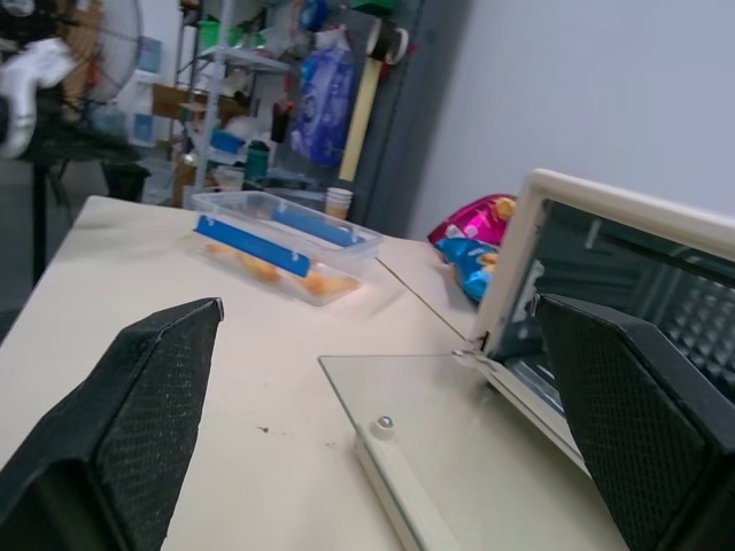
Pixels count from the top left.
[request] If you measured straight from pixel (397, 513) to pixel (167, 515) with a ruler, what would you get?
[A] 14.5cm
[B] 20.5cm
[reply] B
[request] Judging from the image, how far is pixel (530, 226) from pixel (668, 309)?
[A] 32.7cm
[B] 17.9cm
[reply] B
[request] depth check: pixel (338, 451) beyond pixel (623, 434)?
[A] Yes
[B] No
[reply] A
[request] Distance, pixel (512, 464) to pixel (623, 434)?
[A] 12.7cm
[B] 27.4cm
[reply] B
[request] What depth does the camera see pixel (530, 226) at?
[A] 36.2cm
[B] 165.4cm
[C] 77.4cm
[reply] A
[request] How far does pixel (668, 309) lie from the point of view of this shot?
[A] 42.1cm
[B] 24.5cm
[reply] A
